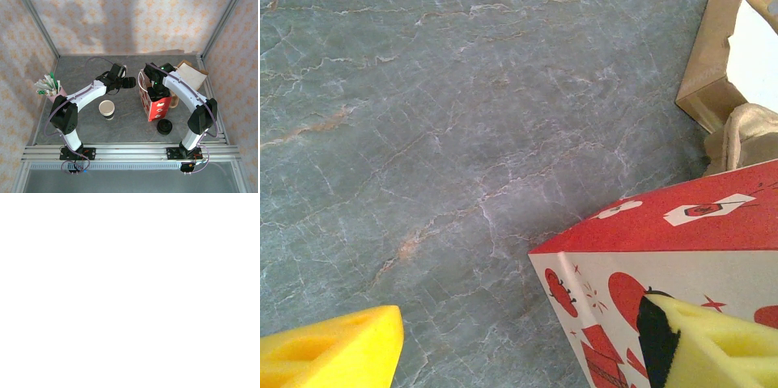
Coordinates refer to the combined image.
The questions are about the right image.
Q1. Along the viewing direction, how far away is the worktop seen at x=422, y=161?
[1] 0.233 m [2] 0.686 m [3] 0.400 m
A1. 1

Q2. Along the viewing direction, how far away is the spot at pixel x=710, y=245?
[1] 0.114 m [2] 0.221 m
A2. 1

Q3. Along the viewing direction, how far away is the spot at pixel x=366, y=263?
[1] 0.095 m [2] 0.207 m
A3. 2

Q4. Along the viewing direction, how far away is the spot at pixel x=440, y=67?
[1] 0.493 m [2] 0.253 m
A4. 2

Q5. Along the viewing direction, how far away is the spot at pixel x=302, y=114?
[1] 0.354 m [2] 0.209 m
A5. 2

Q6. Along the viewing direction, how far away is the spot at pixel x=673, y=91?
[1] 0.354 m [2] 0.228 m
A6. 1

